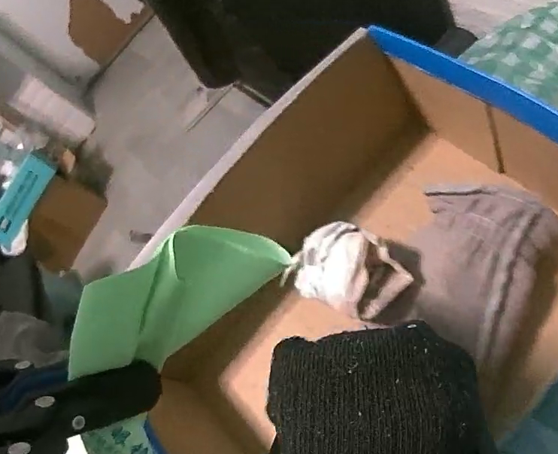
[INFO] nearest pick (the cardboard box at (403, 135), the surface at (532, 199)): the surface at (532, 199)
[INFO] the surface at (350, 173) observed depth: 37.1 cm
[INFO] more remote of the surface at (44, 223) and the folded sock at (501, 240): the surface at (44, 223)
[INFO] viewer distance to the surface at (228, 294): 17.7 cm
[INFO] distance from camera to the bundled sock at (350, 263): 27.1 cm
